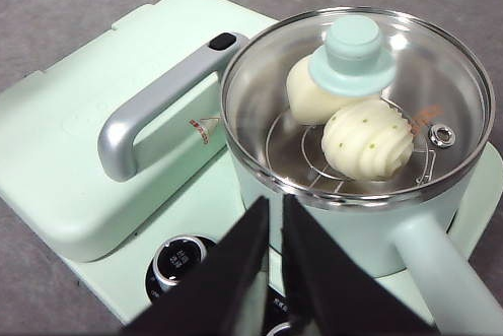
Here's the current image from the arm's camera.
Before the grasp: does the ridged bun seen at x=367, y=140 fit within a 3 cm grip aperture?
No
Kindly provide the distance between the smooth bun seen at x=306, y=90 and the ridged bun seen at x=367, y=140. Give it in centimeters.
5.8 cm
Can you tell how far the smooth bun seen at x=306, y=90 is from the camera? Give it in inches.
12.1 in
